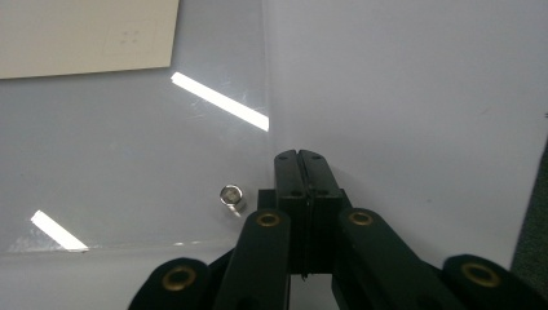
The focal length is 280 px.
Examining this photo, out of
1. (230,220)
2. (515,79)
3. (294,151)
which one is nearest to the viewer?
(294,151)

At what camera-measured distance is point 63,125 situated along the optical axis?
0.535 feet

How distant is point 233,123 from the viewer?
159mm

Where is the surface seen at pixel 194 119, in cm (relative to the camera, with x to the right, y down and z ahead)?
(-4.5, -2.0, 16.1)

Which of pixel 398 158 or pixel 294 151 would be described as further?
pixel 398 158

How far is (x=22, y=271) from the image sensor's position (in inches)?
5.38

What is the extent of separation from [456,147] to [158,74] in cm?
17.6

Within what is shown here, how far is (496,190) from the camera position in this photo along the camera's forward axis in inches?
5.49

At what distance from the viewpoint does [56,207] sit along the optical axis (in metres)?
0.15

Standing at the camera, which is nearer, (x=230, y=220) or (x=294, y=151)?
(x=294, y=151)

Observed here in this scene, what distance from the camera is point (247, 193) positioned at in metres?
0.14

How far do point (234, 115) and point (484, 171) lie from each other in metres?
0.14

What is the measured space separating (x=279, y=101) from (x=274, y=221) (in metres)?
0.10

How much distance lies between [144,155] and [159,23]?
0.300 ft

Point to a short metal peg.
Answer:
(231,195)

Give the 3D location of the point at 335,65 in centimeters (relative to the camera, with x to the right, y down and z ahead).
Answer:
(3.7, -5.4, 16.9)

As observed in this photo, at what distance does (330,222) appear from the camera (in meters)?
0.08

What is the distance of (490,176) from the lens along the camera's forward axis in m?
0.14
